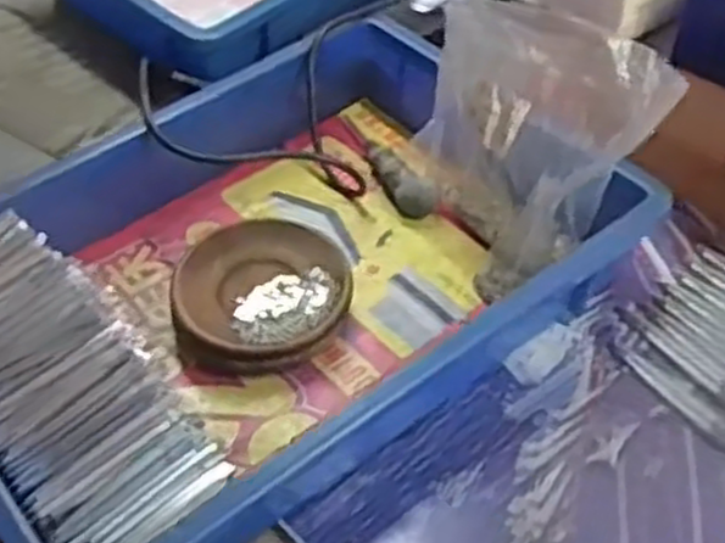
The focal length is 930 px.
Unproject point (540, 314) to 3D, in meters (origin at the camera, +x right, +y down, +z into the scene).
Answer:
(0.113, 0.028, 0.617)

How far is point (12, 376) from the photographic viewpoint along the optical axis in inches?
19.90

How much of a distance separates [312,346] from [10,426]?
0.605 feet

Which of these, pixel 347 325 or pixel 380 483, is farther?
pixel 347 325

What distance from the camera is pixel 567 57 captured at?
596 millimetres

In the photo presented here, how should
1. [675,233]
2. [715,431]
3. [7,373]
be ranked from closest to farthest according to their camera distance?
[7,373]
[715,431]
[675,233]

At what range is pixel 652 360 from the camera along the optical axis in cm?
59.9

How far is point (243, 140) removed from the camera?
691 millimetres

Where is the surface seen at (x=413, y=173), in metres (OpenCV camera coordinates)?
(0.035, -0.070, 0.681)

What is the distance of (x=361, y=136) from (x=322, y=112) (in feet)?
0.12

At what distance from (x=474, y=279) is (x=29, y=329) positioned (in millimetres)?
288

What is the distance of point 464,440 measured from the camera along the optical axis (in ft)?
1.82

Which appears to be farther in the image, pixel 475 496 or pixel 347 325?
pixel 347 325

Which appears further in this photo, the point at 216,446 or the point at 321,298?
the point at 321,298

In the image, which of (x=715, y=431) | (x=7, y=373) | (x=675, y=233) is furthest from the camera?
(x=675, y=233)

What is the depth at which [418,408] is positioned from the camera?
56.5 centimetres

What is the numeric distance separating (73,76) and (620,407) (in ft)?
1.69

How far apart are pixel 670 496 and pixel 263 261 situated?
0.28 meters

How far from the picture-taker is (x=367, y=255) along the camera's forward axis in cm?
64.6

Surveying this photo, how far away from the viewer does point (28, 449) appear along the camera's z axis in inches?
19.31

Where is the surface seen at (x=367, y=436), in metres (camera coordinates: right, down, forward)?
(0.002, 0.097, 0.547)

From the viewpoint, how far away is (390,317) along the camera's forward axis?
60.2 centimetres

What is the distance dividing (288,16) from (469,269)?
262 millimetres
